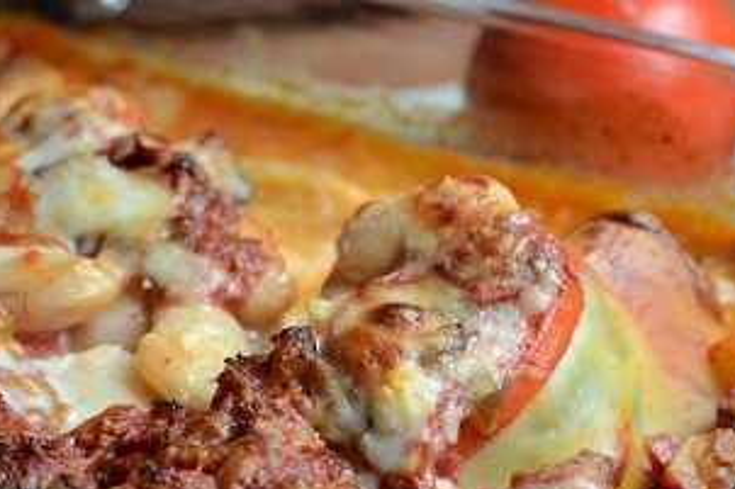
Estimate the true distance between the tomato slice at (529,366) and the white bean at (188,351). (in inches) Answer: 2.5 in
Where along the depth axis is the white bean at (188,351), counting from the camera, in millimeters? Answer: 514 mm
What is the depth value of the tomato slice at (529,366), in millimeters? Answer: 509 mm
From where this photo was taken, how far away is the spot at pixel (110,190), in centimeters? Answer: 54.2 cm
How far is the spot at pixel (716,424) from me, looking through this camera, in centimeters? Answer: 54.4 cm
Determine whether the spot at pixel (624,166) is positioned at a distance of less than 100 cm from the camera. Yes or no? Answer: yes
